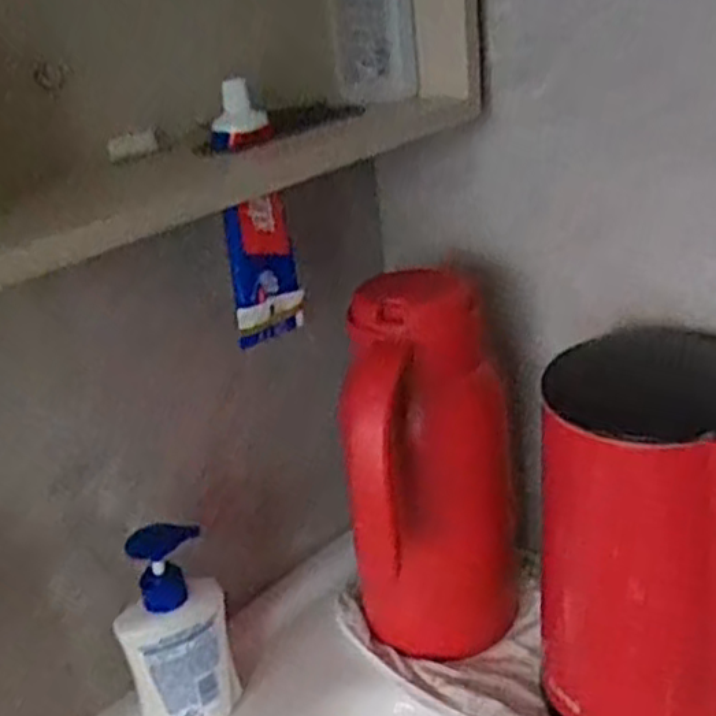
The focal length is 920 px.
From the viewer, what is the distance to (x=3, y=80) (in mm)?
520

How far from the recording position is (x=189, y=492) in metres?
0.73

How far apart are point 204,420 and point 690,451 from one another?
37.8cm

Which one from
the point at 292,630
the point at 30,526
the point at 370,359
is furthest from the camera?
the point at 292,630

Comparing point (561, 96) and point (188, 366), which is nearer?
point (561, 96)

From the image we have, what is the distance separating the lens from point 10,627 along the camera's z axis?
0.66m

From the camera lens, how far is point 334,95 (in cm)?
72.4

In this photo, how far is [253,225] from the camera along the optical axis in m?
0.60

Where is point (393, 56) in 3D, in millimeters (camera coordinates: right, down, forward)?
(27, -229, 696)

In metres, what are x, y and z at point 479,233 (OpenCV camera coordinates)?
(0.093, -0.095, 0.700)

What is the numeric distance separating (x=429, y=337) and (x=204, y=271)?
6.73 inches

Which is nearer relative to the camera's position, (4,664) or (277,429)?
(4,664)

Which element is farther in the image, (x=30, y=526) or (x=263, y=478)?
(x=263, y=478)

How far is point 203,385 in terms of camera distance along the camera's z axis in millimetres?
716

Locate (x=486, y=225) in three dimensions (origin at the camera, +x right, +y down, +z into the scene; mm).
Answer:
(99, -102, 701)

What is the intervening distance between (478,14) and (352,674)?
0.53 metres

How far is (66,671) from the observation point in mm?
677

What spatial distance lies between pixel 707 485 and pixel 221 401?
37.5 cm

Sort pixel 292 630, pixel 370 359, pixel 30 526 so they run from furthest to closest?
pixel 292 630 > pixel 30 526 > pixel 370 359

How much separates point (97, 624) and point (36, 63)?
0.40 m

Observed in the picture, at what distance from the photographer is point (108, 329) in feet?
2.10

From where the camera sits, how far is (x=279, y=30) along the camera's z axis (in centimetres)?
74.3

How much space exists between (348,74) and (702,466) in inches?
15.59
